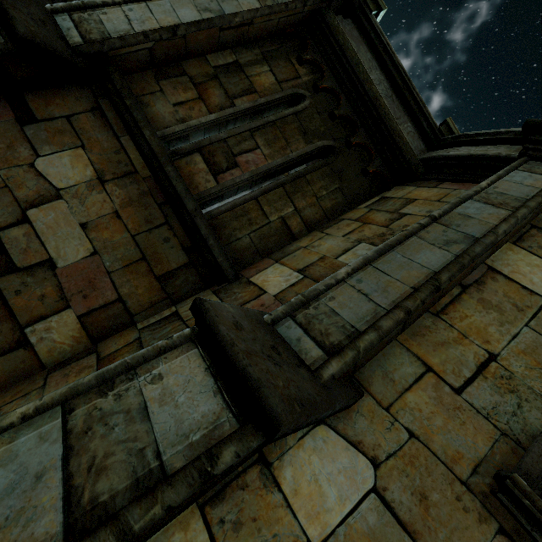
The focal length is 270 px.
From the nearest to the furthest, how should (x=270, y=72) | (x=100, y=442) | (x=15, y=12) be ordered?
(x=100, y=442), (x=15, y=12), (x=270, y=72)

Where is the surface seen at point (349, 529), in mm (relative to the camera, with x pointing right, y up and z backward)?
(424, -1401, -1468)

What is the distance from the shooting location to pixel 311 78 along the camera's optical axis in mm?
4520

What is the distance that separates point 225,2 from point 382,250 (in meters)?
4.10

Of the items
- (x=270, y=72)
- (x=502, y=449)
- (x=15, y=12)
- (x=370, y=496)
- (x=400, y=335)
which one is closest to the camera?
(x=370, y=496)

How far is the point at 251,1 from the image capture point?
390 cm

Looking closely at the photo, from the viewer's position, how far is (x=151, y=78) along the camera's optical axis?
3.74 metres

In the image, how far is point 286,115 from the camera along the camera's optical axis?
13.8ft

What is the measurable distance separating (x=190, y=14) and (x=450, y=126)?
4.45 metres

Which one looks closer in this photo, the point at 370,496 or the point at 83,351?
the point at 370,496

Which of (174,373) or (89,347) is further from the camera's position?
(89,347)

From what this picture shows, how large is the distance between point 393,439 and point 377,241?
2103 mm

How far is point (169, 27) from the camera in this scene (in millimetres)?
3426

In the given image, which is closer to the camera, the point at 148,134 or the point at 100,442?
the point at 100,442

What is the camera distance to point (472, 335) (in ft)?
7.07

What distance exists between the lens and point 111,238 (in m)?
3.15

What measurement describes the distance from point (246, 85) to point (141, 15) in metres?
1.51

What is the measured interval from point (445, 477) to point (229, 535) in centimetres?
128

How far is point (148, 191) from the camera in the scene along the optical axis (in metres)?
3.42

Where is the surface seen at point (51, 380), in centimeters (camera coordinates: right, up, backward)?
(-205, -102, -253)

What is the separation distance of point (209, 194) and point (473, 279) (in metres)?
3.15

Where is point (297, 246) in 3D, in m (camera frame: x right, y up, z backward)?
(0.36, 0.33, -3.71)

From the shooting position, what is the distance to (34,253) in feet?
9.39
